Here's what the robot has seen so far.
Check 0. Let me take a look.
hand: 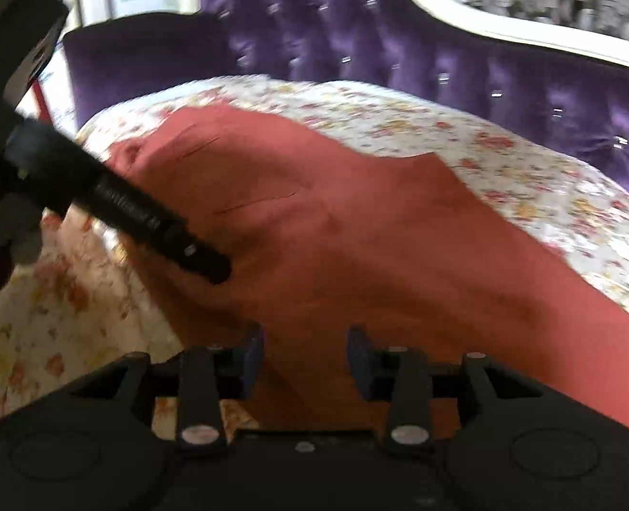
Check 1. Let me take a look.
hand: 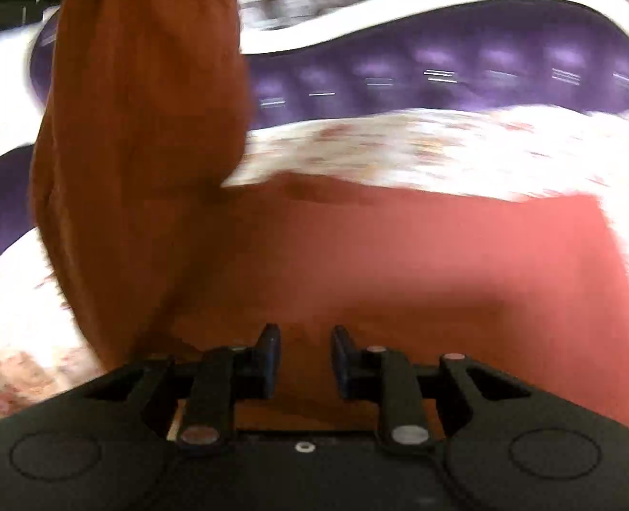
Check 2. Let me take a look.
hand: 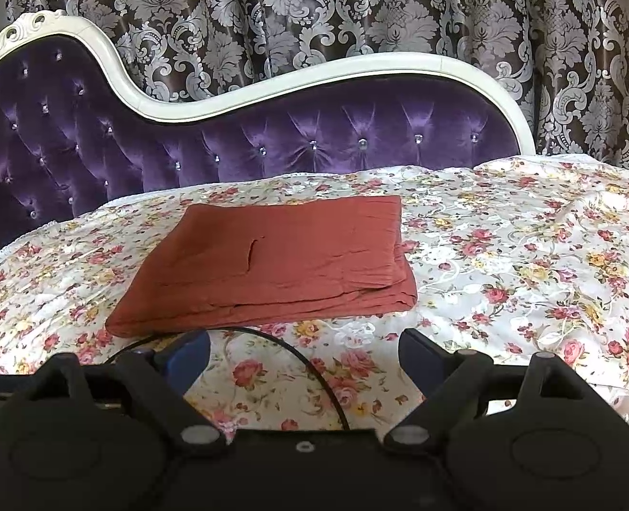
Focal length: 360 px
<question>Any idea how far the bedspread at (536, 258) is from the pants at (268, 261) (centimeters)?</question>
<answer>about 28.2 centimetres</answer>
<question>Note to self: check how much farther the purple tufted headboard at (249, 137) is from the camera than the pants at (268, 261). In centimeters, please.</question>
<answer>about 28.1 centimetres</answer>
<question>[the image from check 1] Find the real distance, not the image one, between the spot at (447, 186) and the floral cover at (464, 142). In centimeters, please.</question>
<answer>about 10.8 centimetres</answer>
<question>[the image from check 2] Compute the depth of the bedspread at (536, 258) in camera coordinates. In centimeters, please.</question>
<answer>about 32.3 centimetres</answer>
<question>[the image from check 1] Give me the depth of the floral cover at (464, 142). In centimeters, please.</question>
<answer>about 35.7 centimetres</answer>
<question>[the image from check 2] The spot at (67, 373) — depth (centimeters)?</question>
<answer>about 7.0 centimetres</answer>
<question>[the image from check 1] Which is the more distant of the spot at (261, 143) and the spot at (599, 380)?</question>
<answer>the spot at (261, 143)</answer>
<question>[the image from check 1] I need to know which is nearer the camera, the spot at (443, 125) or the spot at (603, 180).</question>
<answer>the spot at (603, 180)</answer>
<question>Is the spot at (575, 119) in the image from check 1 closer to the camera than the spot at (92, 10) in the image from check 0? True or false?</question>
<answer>true</answer>
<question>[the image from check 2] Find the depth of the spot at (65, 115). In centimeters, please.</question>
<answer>about 63.4 centimetres</answer>
